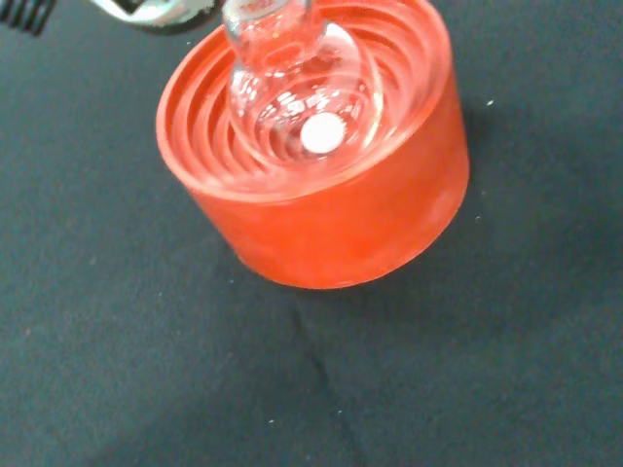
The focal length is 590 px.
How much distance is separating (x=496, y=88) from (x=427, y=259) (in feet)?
0.244

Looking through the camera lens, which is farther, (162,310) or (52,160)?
(52,160)

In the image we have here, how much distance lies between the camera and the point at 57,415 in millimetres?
193

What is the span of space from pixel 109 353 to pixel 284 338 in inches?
2.48

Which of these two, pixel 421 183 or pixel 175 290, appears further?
pixel 175 290

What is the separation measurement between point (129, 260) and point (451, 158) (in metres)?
0.124

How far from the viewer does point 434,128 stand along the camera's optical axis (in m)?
0.155

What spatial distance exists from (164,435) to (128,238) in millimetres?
84

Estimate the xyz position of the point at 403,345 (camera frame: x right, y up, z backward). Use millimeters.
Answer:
(25, -31, -167)

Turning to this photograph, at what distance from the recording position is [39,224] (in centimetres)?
25.2

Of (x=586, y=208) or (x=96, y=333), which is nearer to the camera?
(x=586, y=208)

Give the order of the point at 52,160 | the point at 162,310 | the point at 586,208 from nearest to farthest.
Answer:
the point at 586,208 → the point at 162,310 → the point at 52,160

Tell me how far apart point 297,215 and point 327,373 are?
0.049 meters

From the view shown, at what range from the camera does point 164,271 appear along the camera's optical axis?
214 mm

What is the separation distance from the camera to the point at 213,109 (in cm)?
19.2

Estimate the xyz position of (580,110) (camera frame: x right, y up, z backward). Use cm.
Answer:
(8.6, 4.0, -19.3)

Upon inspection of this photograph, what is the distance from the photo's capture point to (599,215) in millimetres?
169

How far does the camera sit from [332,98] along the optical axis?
6.58 inches

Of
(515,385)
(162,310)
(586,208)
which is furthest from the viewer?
(162,310)

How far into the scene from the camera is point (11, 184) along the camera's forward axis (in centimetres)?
27.5

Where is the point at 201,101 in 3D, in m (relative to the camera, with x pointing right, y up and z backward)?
(-0.037, 0.043, -0.194)

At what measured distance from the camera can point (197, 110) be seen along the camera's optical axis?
0.192 m
